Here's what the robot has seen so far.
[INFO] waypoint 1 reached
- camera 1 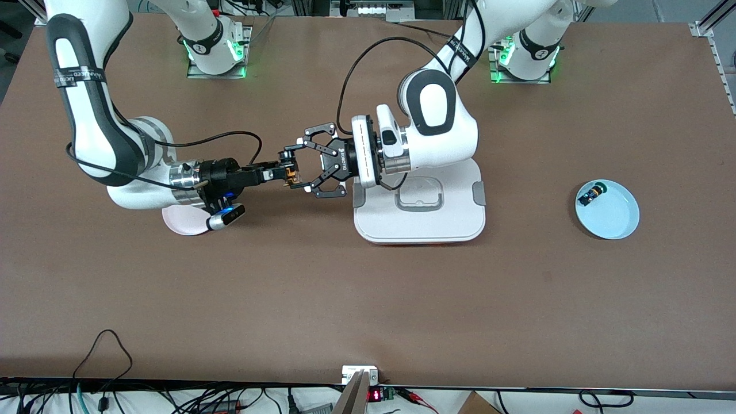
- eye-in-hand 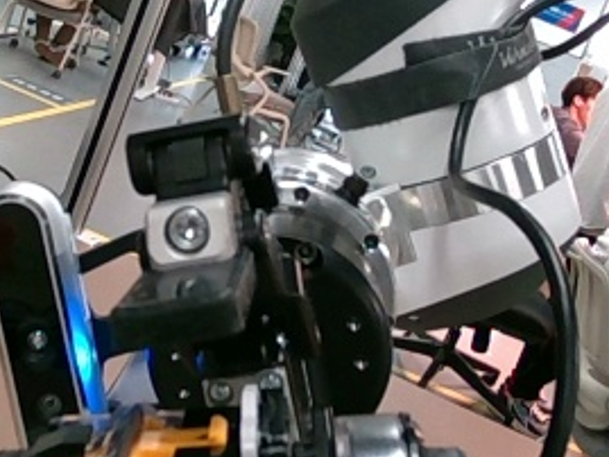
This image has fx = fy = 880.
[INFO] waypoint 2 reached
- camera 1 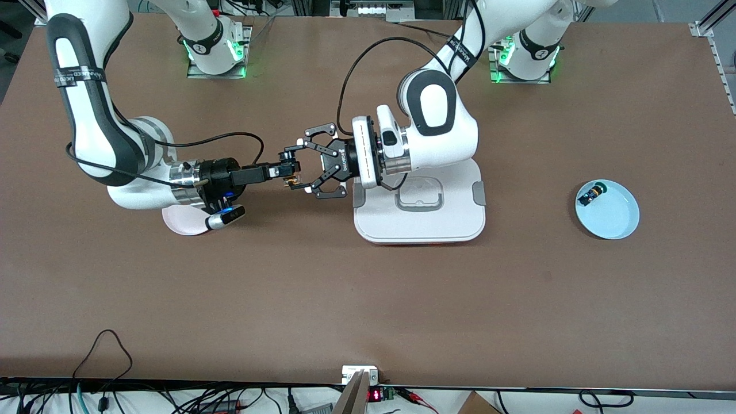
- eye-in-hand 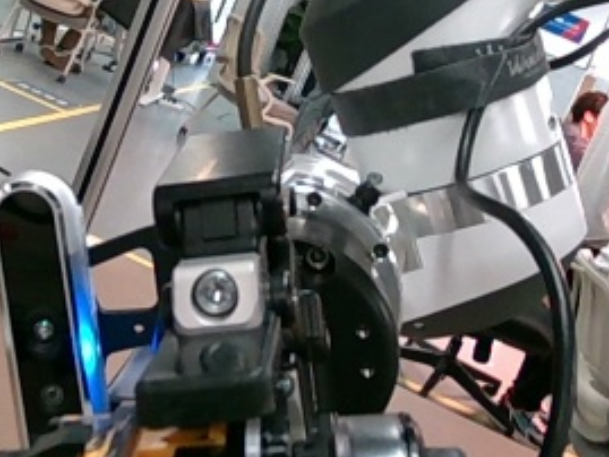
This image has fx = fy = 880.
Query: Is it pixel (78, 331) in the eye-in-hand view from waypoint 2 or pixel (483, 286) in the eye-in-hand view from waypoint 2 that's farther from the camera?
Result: pixel (483, 286) in the eye-in-hand view from waypoint 2
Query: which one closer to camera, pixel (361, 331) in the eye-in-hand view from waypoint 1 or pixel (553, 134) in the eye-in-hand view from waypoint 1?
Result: pixel (361, 331) in the eye-in-hand view from waypoint 1
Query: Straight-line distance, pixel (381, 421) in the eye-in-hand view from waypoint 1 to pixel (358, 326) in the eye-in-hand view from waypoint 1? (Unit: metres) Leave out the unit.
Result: 0.088
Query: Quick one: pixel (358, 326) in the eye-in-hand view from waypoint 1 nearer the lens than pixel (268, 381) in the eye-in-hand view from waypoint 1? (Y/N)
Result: N.
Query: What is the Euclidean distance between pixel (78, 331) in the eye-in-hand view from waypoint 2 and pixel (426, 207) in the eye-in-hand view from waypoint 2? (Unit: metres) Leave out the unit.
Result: 0.248
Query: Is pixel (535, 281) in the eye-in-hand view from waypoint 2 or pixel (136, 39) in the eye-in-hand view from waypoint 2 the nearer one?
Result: pixel (535, 281) in the eye-in-hand view from waypoint 2
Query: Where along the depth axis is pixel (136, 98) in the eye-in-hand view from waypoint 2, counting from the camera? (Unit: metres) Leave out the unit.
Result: 1.231
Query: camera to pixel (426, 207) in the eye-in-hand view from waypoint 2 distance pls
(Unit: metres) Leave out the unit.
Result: 0.396
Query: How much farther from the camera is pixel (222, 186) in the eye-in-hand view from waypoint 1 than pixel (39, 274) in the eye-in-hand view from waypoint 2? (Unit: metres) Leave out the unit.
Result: 0.031
